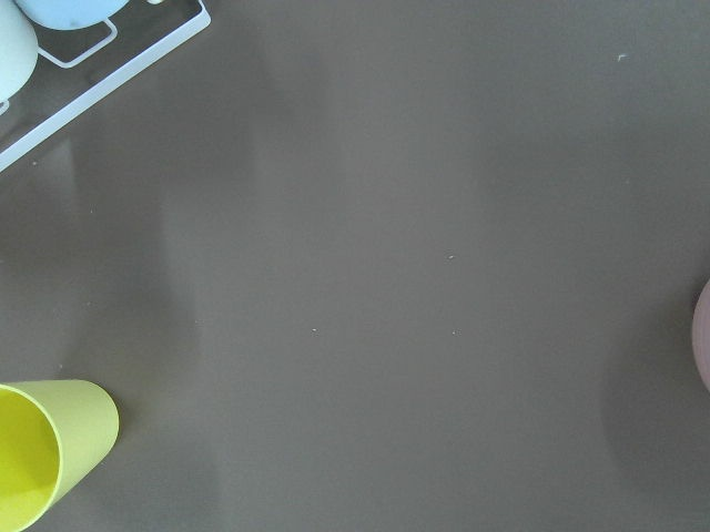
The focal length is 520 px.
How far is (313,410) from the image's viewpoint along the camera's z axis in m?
0.329

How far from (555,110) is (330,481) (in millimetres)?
281

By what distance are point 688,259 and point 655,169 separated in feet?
0.205

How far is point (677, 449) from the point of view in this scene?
324 mm

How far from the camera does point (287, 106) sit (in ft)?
1.122

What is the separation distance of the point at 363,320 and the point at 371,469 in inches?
3.69

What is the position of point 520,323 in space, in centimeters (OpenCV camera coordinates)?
(10.6, 3.5, 33.1)

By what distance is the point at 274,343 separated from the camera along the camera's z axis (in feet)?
1.091

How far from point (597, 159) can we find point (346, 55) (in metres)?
0.178

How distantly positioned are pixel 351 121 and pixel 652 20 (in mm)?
212

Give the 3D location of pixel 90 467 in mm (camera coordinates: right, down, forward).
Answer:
(-152, 114, 295)

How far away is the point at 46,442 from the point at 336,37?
1.045ft

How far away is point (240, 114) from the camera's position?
0.342 meters

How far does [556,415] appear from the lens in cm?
32.7

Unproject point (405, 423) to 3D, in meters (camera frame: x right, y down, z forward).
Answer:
(0.032, 0.098, 0.328)

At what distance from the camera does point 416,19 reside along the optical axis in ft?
1.128

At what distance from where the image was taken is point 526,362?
32.9 centimetres

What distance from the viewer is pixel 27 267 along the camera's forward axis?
1.111 feet
